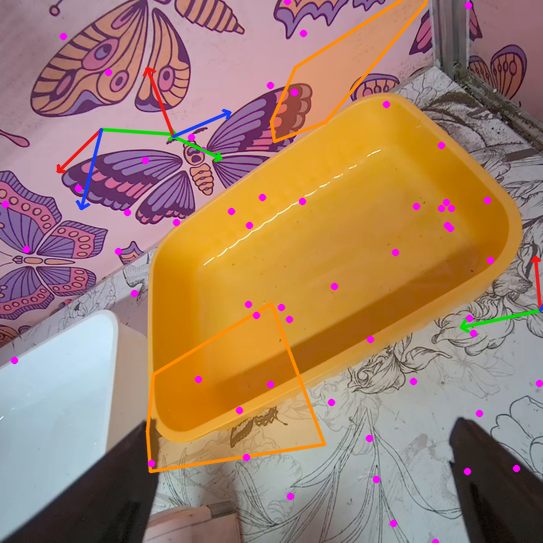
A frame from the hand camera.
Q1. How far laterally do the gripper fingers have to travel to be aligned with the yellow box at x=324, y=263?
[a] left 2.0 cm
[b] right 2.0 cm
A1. b

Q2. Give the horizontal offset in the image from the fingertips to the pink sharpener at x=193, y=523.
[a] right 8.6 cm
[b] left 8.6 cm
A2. b

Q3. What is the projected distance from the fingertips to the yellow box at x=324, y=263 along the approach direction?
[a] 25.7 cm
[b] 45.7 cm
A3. a

